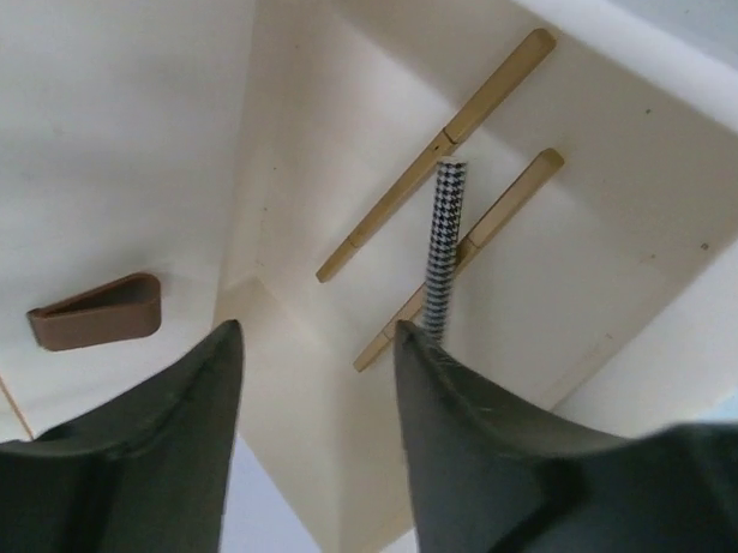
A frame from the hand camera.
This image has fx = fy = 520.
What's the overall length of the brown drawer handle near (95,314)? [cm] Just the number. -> 3.7
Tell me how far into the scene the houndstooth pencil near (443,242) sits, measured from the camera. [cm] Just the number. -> 17.9
